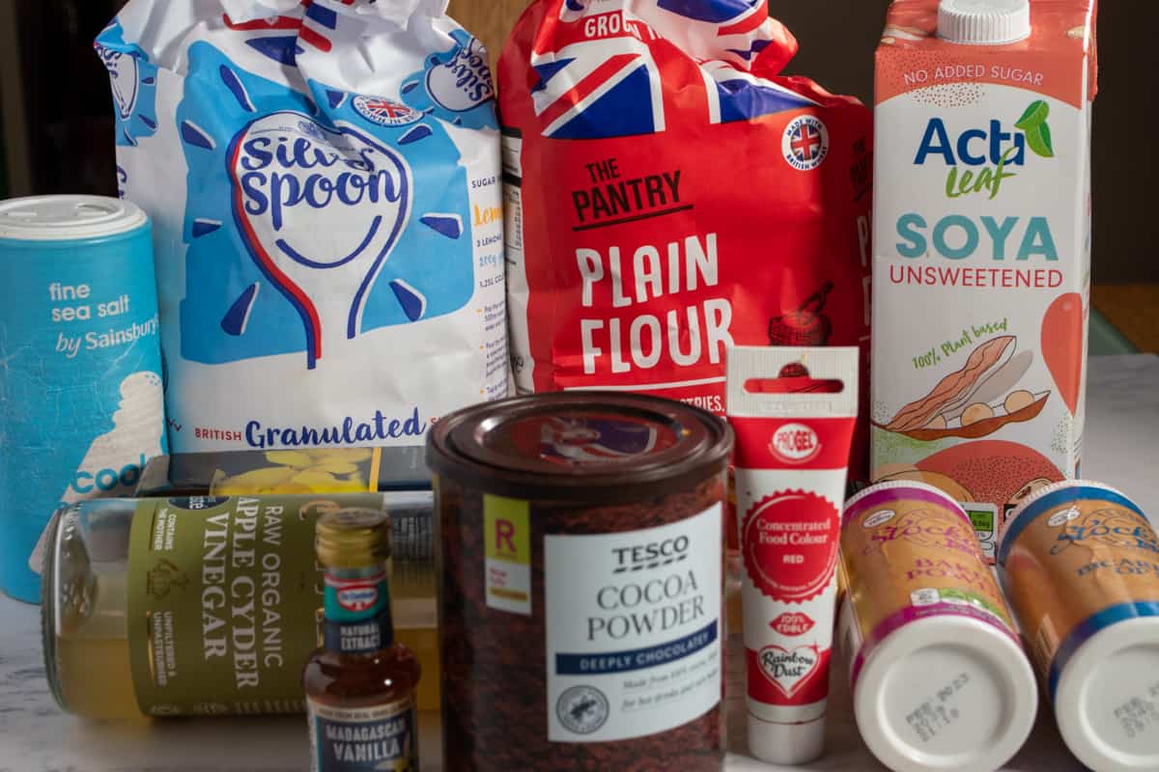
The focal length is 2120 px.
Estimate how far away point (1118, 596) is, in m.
0.63
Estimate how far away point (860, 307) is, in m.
0.82
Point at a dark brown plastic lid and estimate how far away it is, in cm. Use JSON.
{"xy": [579, 447], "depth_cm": 60.4}
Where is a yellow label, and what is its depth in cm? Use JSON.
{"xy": [508, 553], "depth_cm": 58.5}
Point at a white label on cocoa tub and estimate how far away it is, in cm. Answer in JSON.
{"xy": [634, 630], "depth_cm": 59.0}
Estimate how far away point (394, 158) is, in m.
0.80
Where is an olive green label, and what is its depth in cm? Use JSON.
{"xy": [226, 602], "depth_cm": 65.6}
